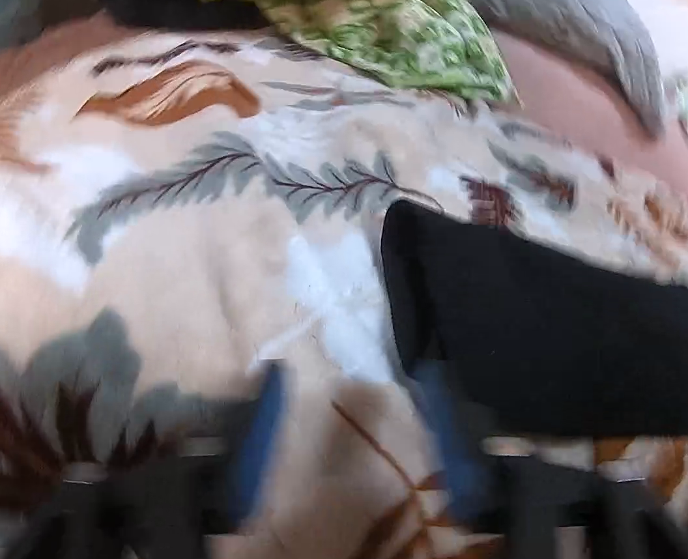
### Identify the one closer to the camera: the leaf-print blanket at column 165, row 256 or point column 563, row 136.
The leaf-print blanket at column 165, row 256

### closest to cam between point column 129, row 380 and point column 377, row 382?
Point column 129, row 380

